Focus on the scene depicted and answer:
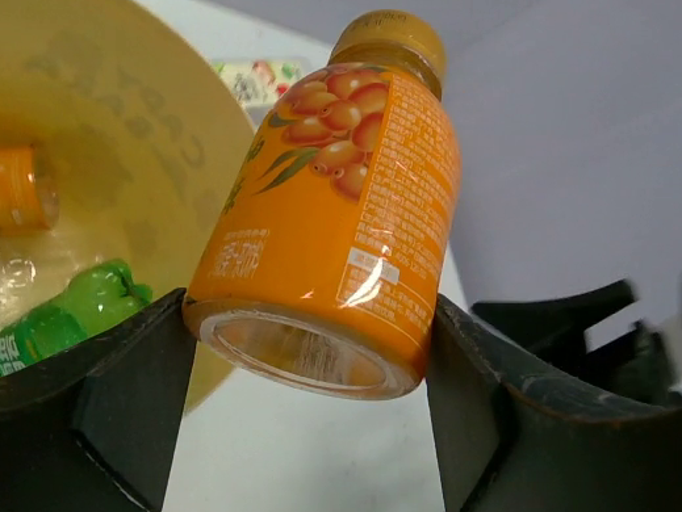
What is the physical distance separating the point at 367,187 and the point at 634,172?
75.4cm

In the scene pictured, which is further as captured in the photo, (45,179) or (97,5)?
(45,179)

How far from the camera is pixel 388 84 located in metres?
0.14

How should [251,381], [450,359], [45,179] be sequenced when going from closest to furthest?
[450,359]
[45,179]
[251,381]

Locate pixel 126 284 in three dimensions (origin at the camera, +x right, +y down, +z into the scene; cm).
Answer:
(-14.8, 1.9, 35.2)

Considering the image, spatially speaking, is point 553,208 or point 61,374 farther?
point 553,208

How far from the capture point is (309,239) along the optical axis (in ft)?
0.37

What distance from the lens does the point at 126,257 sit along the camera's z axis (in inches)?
15.87

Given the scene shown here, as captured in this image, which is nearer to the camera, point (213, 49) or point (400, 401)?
point (213, 49)

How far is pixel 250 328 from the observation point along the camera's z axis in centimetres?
14.0

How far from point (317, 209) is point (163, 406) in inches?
2.22

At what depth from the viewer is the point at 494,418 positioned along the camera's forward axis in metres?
0.09

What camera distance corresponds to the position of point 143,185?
1.193ft

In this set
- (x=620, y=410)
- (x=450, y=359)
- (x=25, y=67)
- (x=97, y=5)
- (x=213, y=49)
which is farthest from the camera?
(x=213, y=49)

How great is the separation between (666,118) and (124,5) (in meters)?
0.72

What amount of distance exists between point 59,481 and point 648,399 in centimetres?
37.1

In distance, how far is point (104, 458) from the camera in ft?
0.28

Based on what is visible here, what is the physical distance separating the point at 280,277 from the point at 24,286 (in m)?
0.35

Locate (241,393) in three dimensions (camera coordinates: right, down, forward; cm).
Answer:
(-10.1, 13.9, 52.3)

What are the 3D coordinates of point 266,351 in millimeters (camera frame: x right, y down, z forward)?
(-22, 27, 148)

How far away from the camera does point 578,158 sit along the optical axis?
79.3 cm

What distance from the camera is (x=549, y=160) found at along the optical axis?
0.82 m

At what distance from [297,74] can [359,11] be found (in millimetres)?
216
